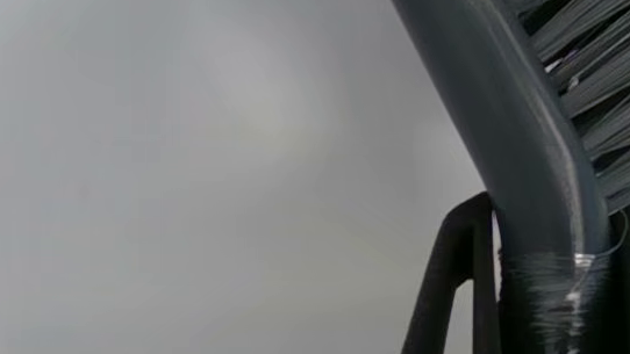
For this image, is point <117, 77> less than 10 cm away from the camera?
No.
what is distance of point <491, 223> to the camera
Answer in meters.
0.113 m.
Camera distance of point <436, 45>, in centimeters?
11.5 cm.
